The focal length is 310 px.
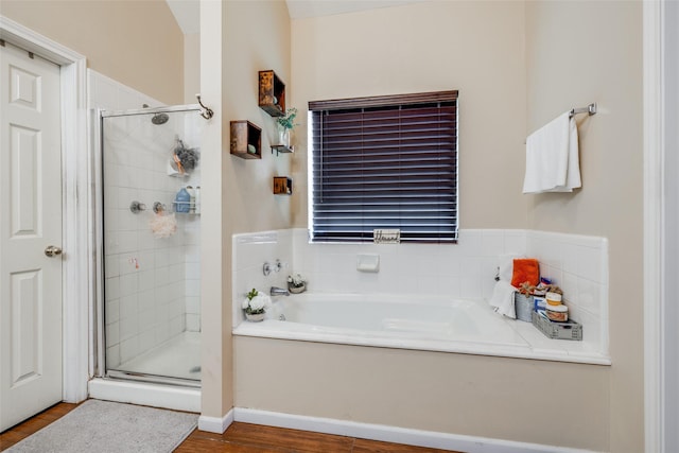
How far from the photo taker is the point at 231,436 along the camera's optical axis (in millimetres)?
1519

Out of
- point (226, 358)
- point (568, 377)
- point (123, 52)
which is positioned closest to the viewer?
point (568, 377)

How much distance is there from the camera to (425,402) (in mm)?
1441

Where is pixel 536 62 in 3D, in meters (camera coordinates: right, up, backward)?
(1.27, 1.06, -1.97)

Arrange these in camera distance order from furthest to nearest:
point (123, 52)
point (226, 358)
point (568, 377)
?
1. point (123, 52)
2. point (226, 358)
3. point (568, 377)

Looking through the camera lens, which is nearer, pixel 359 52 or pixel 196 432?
pixel 196 432

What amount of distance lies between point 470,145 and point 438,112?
34 centimetres

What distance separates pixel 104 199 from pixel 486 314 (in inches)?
97.8

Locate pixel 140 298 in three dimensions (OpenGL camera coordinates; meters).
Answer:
(-1.38, -0.50, -2.12)

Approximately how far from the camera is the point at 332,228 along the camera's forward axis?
246 centimetres

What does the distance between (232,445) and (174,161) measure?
179cm

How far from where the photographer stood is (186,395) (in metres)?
1.71

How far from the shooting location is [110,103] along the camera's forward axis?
6.49 feet

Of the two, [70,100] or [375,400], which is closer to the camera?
[375,400]

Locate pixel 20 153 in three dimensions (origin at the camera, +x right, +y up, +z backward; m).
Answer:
(-1.65, 0.38, -1.59)

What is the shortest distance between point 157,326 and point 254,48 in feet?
6.57

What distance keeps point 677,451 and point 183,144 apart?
2.81m

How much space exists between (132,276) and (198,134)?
1065 mm

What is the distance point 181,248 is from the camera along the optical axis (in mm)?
2293

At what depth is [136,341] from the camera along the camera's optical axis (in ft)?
6.77

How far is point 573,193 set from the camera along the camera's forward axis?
1579mm

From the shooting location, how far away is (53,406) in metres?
1.74

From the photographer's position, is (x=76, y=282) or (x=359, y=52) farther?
(x=359, y=52)
